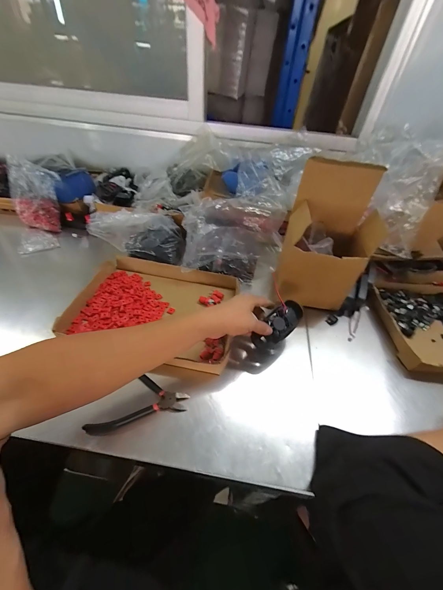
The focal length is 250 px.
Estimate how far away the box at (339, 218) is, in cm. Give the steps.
Edge pixels: (353, 162), (315, 308)
Actual size ~ 30.7 cm
Size in pixels = sqrt((353 - 315)**2 + (308 - 162)**2) = 151 px
Depth = focal length * actual size / size in pixels = 250 * 30.7 / 151 = 50.8 cm
